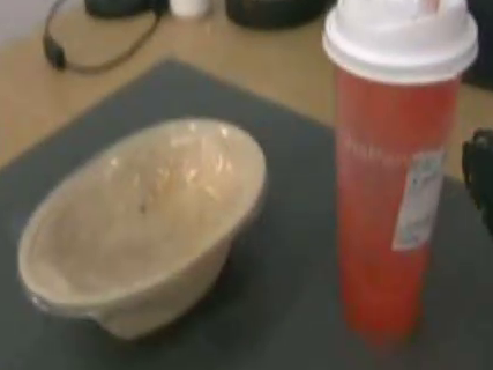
Exceeds 30 cm in width: the shallow beige bowl? Write 1 for yes and 0 for no.

0

Camera-to-shallow beige bowl range? Tell me briefly.

The camera is 48.6 cm from the shallow beige bowl.

Give me the longest visible dimension of the shallow beige bowl. Tell me briefly.

I make the shallow beige bowl about 20.9 cm.

